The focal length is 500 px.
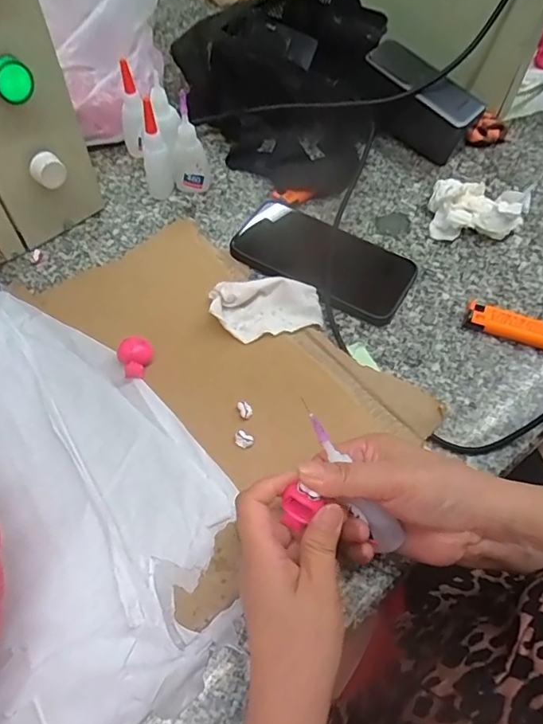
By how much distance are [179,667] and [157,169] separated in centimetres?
43.2

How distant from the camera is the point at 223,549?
31.8cm

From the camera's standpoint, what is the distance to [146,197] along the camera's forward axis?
1.707 ft

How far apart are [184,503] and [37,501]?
0.099 m

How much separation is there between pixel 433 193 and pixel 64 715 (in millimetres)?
520

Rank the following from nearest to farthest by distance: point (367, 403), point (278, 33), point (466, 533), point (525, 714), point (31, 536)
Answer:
point (525, 714) → point (466, 533) → point (31, 536) → point (367, 403) → point (278, 33)

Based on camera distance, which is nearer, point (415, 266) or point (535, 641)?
point (535, 641)

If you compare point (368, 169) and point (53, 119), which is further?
point (368, 169)

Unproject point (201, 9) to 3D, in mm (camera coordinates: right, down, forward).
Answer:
(-97, -479, 731)

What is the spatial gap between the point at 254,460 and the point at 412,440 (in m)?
0.123

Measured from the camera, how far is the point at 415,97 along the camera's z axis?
0.535 meters

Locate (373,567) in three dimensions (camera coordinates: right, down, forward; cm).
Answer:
(6.9, 14.1, 32.8)

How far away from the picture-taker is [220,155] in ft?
1.853

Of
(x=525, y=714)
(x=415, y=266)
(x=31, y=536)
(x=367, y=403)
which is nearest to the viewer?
(x=525, y=714)

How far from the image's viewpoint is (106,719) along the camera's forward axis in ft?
0.873

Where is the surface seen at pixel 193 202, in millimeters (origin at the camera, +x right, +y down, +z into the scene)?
(-79, -159, 521)

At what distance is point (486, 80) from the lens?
57.4 centimetres

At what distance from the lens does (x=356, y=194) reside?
0.535 meters

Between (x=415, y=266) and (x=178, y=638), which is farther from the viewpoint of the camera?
(x=415, y=266)

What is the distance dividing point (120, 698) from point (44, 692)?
0.142 ft

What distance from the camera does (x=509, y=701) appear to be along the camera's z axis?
20.8cm

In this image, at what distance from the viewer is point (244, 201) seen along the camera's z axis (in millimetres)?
523

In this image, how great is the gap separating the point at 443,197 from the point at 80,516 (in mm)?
429
